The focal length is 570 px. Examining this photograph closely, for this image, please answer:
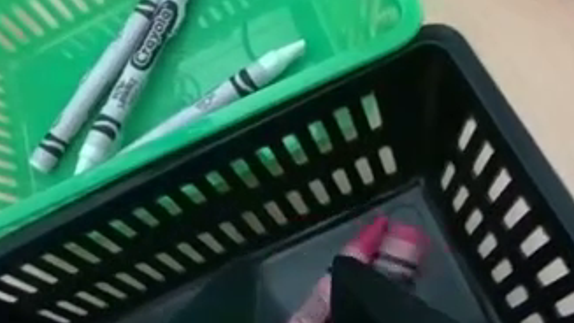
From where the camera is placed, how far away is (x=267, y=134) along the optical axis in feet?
0.435

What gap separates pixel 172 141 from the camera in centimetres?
13.0

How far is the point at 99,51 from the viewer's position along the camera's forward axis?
0.711ft

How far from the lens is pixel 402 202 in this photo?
0.167 metres

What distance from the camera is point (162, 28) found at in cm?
20.4

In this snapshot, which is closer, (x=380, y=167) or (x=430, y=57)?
(x=430, y=57)

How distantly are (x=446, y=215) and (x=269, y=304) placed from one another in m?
0.056

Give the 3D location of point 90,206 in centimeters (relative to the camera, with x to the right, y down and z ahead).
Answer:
(-4.7, 1.1, 13.3)

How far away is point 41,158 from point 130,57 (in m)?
0.049

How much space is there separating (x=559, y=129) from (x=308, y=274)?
0.269ft

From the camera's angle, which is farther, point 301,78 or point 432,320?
point 301,78

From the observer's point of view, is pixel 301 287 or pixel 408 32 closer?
pixel 408 32

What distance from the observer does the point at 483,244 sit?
0.146 meters

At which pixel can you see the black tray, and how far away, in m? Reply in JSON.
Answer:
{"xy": [213, 211], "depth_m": 0.150}

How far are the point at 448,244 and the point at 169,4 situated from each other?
12.7 cm

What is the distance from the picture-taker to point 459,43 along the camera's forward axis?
0.125 metres

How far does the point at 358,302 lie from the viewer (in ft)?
0.297

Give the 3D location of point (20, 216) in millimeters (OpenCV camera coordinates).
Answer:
(-65, 13, 134)
